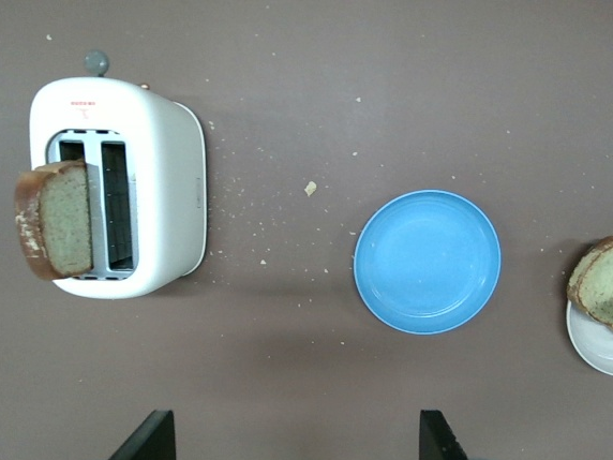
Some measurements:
- Which way is the toaster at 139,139 from the hand, and how far along each of the hand's axes?
a) left: 0.170 m, down: 0.159 m, forward: 0.251 m b) right: 0.170 m, up: 0.159 m, forward: 0.251 m c) right: 0.170 m, down: 0.159 m, forward: 0.251 m d) left: 0.170 m, up: 0.159 m, forward: 0.251 m
- d)
- Which way is the slice at 50,193 from the hand, and how far along each of the hand's axes?
a) left: 0.228 m, up: 0.104 m, forward: 0.203 m b) left: 0.228 m, down: 0.104 m, forward: 0.203 m c) right: 0.228 m, down: 0.104 m, forward: 0.203 m d) right: 0.228 m, up: 0.104 m, forward: 0.203 m
- a)
- Which way is the blue plate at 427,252 from the hand, and how far along each of the hand's axes?
a) right: 0.151 m, up: 0.039 m, forward: 0.416 m b) right: 0.151 m, down: 0.039 m, forward: 0.416 m c) left: 0.151 m, up: 0.039 m, forward: 0.416 m d) left: 0.151 m, down: 0.039 m, forward: 0.416 m
- a)
